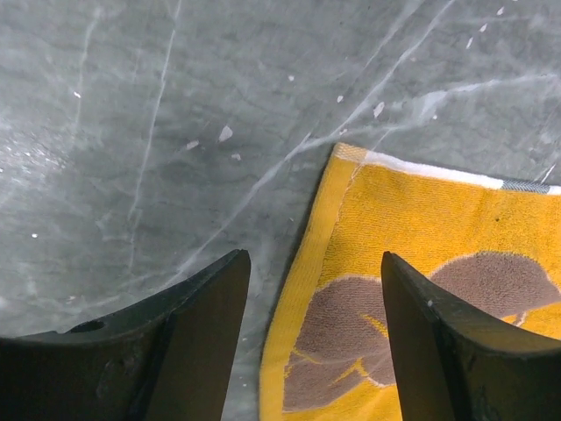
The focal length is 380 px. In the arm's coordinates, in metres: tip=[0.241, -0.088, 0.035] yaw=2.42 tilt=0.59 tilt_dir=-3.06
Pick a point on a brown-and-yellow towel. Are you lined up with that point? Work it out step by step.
Brown-and-yellow towel: at (536, 249)
Going straight down, the gripper lands at: (287, 221)
Offset right in the image ≈ 0.167 m
Offset up in the image ≈ -0.050 m
Image right, in the arm's axes = (cos(yaw), sin(yaw)) = (cos(2.42), sin(2.42)) = (-0.751, 0.661)
Image up, in the arm's axes = (-sin(yaw), cos(yaw)) = (-0.661, -0.751)
Move = offset right * image right + offset up * image up = 0.167 * (-0.751, 0.661) + (-0.050) * (-0.661, -0.751) = (-0.092, 0.148) m
New position = tip + move = (0.241, -0.088) + (-0.092, 0.148) = (0.149, 0.060) m
Distance to move = sqrt((-0.092)^2 + 0.148^2) = 0.174 m
Lined up (within 0.02 m)? 0.174 >= 0.02, so no
